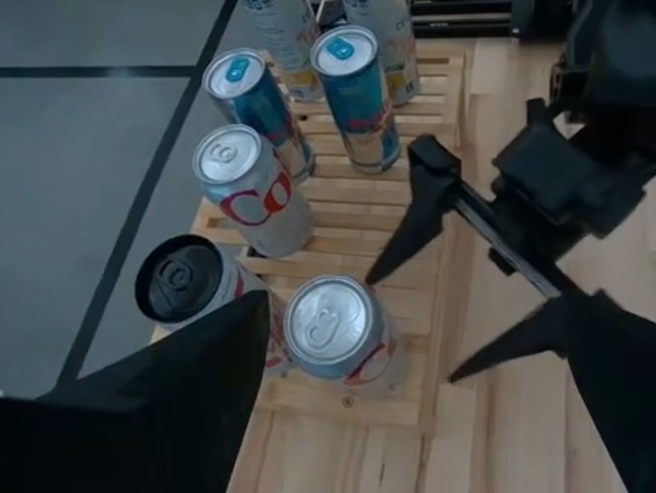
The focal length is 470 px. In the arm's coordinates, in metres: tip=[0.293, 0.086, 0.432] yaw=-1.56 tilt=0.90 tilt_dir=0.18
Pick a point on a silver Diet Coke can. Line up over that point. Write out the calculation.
Silver Diet Coke can: at (190, 281)
Where the gripper would land: (481, 469)
Error right in the image ≈ -0.144 m
Error up in the image ≈ 0.074 m
Image right, in the arm's axes = (cos(yaw), sin(yaw)) = (cos(-1.56), sin(-1.56)) = (0.011, -1.000)
Image up, in the arm's axes = (-sin(yaw), cos(yaw)) = (1.000, 0.011)
Move = error right × image right + error up × image up = -0.144 × (0.011, -1.000) + 0.074 × (1.000, 0.011) = (0.072, 0.145) m
Goal = tip + move = (0.293, 0.086) + (0.072, 0.145) = (0.365, 0.231) m
Length of the move = √(0.072² + 0.145²) = 0.162 m
Lined up before the move (within 0.02 m)? 0.162 ≥ 0.02, so no
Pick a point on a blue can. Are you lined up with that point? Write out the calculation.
Blue can: at (239, 80)
Where the gripper would land: (481, 469)
Error right in the image ≈ -0.150 m
Error up in the image ≈ 0.249 m
Image right, in the arm's axes = (cos(yaw), sin(yaw)) = (cos(-1.56), sin(-1.56)) = (0.011, -1.000)
Image up, in the arm's axes = (-sin(yaw), cos(yaw)) = (1.000, 0.011)
Move = error right × image right + error up × image up = -0.150 × (0.011, -1.000) + 0.249 × (1.000, 0.011) = (0.247, 0.153) m
Goal = tip + move = (0.293, 0.086) + (0.247, 0.153) = (0.540, 0.239) m
Length of the move = √(0.247² + 0.153²) = 0.291 m
Lined up (within 0.02 m)? 0.291 ≥ 0.02, so no
